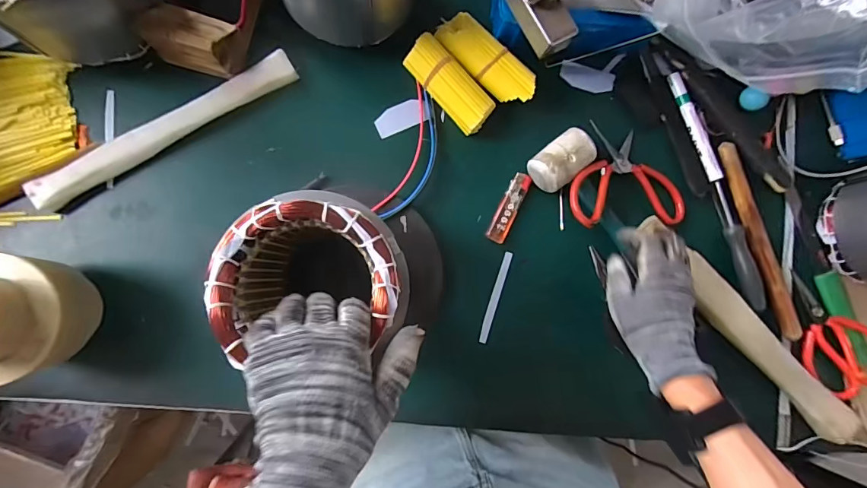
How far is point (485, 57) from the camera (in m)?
0.473
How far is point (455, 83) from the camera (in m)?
0.466
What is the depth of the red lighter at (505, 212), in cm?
49.5
